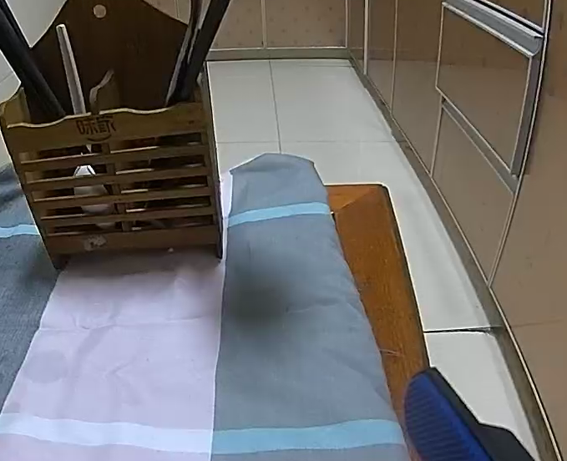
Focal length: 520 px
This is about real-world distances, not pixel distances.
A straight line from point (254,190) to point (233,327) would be 6.4 in long.
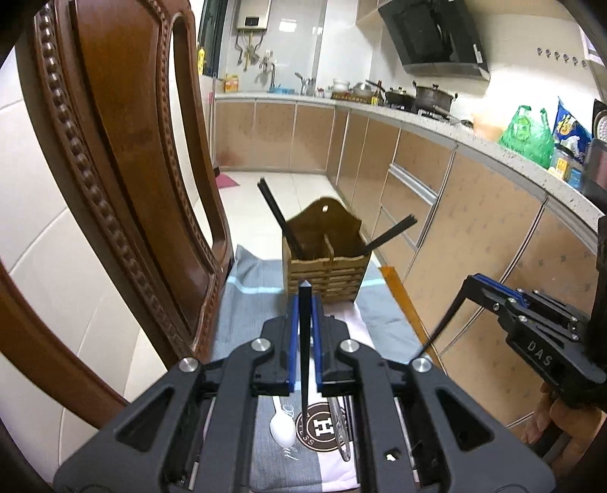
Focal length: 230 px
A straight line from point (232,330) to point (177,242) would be 8.1 in long.
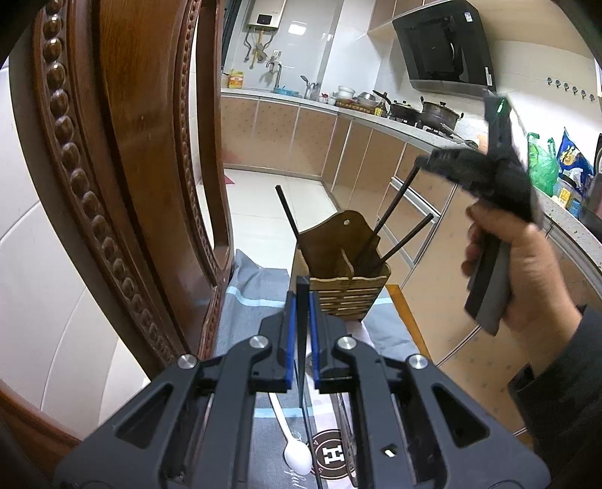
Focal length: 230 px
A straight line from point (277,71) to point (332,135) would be 39.0 in long.
